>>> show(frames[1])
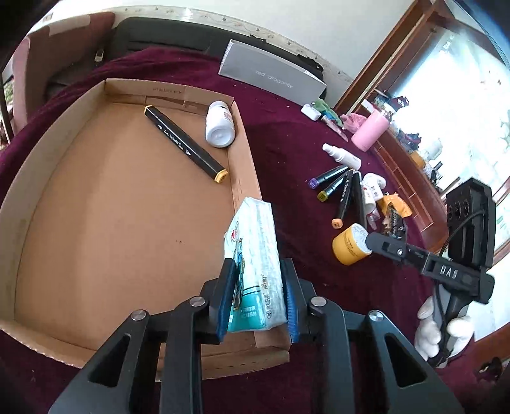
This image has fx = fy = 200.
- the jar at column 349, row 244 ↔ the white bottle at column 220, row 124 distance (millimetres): 187
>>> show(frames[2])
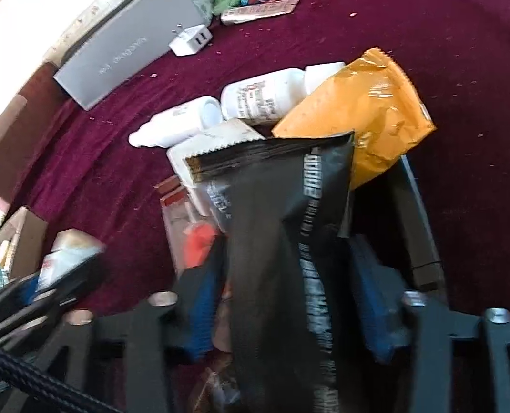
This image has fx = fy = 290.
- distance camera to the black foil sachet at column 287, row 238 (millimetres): 93
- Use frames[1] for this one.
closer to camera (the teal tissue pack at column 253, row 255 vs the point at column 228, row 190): teal tissue pack at column 253, row 255
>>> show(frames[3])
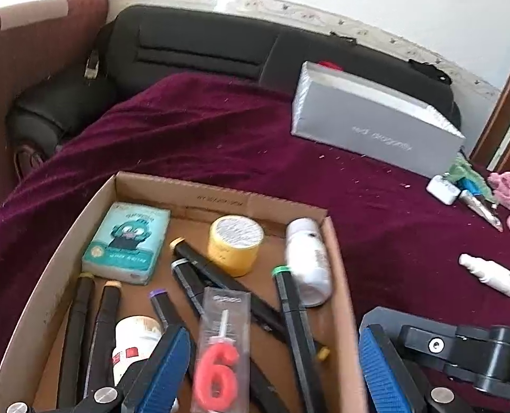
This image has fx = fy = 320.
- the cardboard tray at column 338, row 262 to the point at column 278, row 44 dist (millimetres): 1338
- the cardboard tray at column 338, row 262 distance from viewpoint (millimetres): 240
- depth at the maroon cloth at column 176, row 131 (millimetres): 397
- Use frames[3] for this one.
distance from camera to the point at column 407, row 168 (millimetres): 497
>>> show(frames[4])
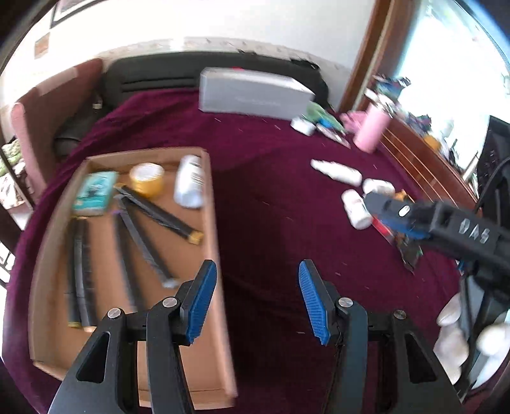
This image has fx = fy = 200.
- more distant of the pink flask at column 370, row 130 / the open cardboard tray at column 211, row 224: pink flask
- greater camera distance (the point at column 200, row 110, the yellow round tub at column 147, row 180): point at column 200, row 110
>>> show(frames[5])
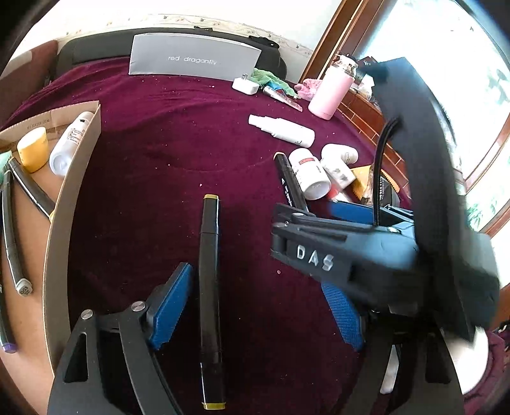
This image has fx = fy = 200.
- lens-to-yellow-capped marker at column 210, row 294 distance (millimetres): 101
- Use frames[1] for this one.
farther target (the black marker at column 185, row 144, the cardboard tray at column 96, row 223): black marker
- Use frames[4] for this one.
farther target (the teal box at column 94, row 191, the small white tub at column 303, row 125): small white tub
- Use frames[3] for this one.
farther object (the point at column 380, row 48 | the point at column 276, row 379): point at column 380, row 48
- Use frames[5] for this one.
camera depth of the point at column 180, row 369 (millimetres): 77
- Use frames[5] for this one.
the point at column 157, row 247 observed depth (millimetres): 117
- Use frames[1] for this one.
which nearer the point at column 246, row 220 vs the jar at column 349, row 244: point at column 246, row 220
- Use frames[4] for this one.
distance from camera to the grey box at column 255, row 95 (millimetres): 415
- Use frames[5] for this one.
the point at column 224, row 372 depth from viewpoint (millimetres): 78
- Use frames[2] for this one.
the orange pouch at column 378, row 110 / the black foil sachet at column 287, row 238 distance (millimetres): 62
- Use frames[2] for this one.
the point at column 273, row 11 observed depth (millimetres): 282
